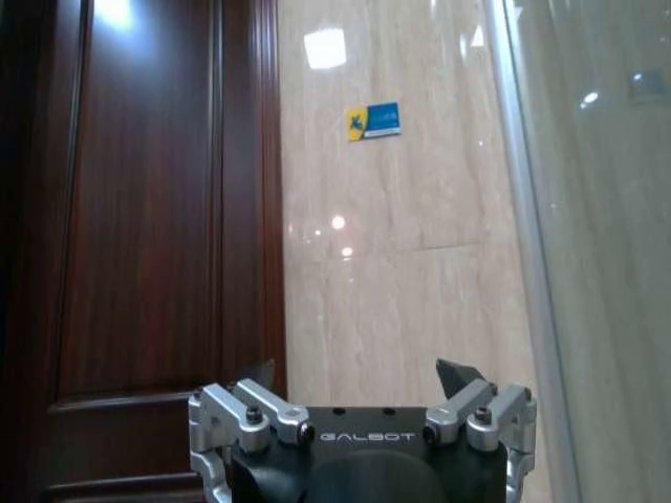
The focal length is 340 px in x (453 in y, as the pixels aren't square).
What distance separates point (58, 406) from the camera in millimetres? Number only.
825
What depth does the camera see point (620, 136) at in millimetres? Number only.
505
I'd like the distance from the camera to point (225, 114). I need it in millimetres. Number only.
920
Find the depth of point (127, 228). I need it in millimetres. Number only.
889
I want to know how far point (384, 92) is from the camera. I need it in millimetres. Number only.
796
